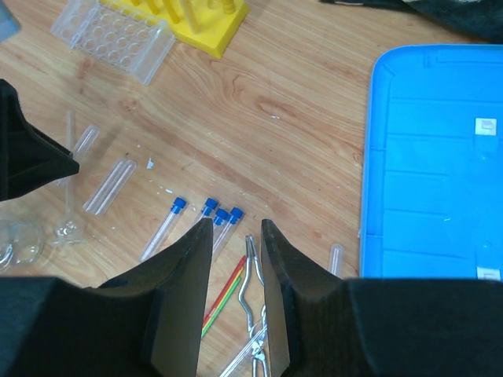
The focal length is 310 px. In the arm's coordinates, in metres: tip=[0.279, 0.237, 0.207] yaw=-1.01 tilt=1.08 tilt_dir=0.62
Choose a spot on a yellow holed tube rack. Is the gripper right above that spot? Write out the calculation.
Yellow holed tube rack: at (205, 23)
Where the gripper would land: (262, 241)
Offset right in the image ≈ -0.066 m
Offset up in the image ≈ 0.265 m
Image right, in the arm's axes = (cos(yaw), sin(yaw)) = (cos(-1.01), sin(-1.01)) = (0.532, -0.847)
Image up, in the arm's axes = (-sin(yaw), cos(yaw)) = (0.847, 0.532)
Move = offset right × image right + offset up × image up = -0.066 × (0.532, -0.847) + 0.265 × (0.847, 0.532) = (0.189, 0.197) m
Target = tip + move = (0.279, 0.237) + (0.189, 0.197) = (0.468, 0.434) m
Distance to move = √(0.189² + 0.197²) = 0.273 m
Lined up (within 0.02 m)? 0.273 ≥ 0.02, so no
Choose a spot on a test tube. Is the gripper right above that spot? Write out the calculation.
Test tube: at (159, 236)
Where the gripper would land: (262, 241)
Offset right in the image ≈ -0.117 m
Offset up in the image ≈ 0.006 m
Image right, in the arm's axes = (cos(yaw), sin(yaw)) = (cos(-1.01), sin(-1.01)) = (0.532, -0.847)
Image up, in the arm's axes = (-sin(yaw), cos(yaw)) = (0.847, 0.532)
Move = offset right × image right + offset up × image up = -0.117 × (0.532, -0.847) + 0.006 × (0.847, 0.532) = (-0.057, 0.102) m
Target = tip + move = (0.279, 0.237) + (-0.057, 0.102) = (0.222, 0.339) m
Distance to move = √((-0.057)² + 0.102²) = 0.117 m
Lined up (within 0.02 m)? 0.117 ≥ 0.02, so no
